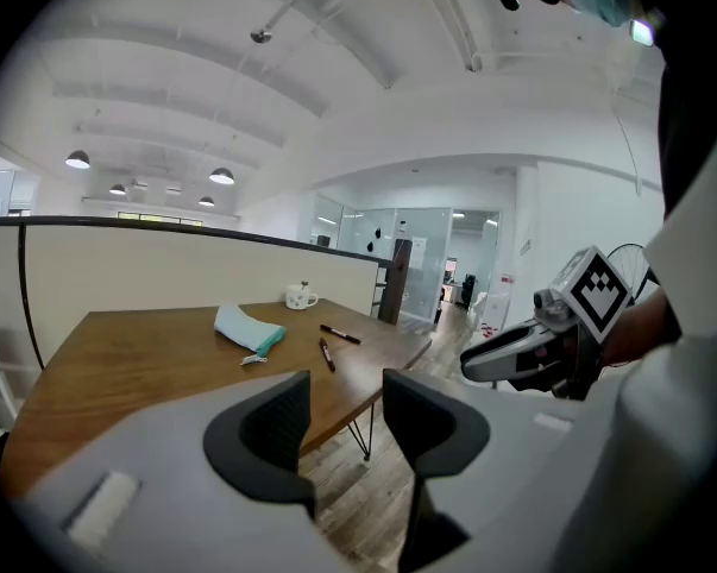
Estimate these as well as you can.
Query: What's the difference between how far pixel <490, 233> is and how far pixel <300, 252> is from the camera in centimeters?
Result: 228.4 centimeters.
Query: Tell me the distance from the viewpoint to pixel <212, 364>. Measure in centimeters.
Result: 27.9 centimeters.
Query: Pixel <494, 254> is further than pixel <201, 276> by how much in centimeters?
Result: 247.6 centimeters.
